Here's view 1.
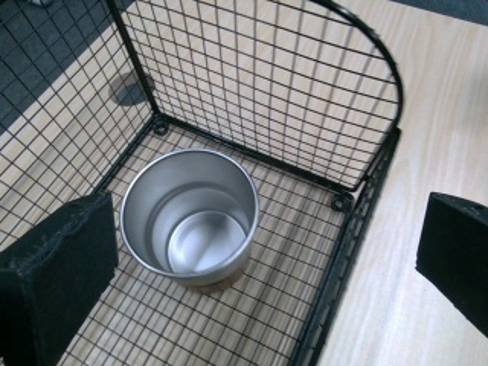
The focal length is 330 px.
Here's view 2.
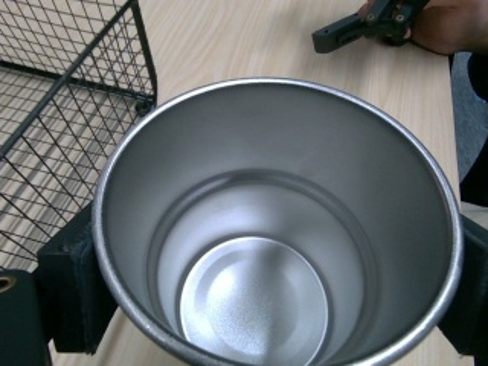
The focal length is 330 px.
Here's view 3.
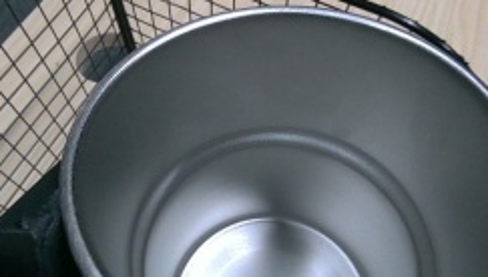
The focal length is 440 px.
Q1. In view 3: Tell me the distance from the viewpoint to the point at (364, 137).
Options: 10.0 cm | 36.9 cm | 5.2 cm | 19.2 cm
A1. 10.0 cm

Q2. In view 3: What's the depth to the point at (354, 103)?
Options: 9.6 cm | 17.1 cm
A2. 9.6 cm

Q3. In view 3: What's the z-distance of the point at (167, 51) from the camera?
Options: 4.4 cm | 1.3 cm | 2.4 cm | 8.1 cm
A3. 8.1 cm

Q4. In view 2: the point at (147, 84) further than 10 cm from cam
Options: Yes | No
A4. Yes

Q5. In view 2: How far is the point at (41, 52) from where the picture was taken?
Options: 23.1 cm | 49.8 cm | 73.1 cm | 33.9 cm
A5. 33.9 cm

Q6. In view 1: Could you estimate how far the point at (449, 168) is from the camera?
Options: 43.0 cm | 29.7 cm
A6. 29.7 cm

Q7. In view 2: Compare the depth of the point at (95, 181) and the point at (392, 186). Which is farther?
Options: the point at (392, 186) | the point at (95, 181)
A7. the point at (95, 181)

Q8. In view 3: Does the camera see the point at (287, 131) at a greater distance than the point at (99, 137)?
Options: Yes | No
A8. Yes

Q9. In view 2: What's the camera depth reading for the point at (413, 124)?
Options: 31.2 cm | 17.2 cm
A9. 31.2 cm

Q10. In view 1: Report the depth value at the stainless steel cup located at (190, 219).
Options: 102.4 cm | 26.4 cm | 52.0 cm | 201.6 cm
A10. 26.4 cm

